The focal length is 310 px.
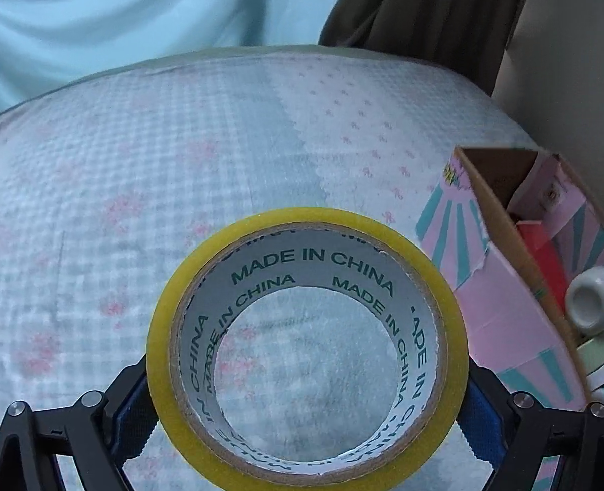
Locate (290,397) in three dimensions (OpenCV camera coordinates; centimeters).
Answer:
(-0.8, 10.1, 18.9)

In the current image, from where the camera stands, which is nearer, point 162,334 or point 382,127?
point 162,334

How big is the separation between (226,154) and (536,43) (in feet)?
2.66

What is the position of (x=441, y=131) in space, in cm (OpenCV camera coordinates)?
(20.2, -16.7, 39.6)

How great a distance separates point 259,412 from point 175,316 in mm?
130

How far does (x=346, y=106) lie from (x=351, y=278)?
0.35 m

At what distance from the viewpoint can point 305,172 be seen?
30.8cm

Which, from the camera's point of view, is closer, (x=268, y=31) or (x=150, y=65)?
(x=150, y=65)

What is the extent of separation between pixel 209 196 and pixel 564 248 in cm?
37.1

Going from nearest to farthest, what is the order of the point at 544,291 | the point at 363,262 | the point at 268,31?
1. the point at 363,262
2. the point at 544,291
3. the point at 268,31

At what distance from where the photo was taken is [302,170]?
12.15 inches

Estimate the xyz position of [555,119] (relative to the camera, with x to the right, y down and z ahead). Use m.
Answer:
(0.620, -0.315, 0.520)

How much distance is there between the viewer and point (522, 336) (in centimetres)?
15.4

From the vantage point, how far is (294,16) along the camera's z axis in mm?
661

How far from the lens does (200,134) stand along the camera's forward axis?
0.33 metres

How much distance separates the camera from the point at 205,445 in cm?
6.5

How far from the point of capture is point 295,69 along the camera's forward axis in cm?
44.9

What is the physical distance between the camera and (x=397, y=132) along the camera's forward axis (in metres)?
0.37

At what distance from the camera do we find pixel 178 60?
453mm

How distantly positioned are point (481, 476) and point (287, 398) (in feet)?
0.54

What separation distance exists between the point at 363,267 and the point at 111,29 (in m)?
0.86

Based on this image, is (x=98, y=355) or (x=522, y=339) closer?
(x=522, y=339)

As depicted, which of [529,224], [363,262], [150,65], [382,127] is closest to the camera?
[363,262]
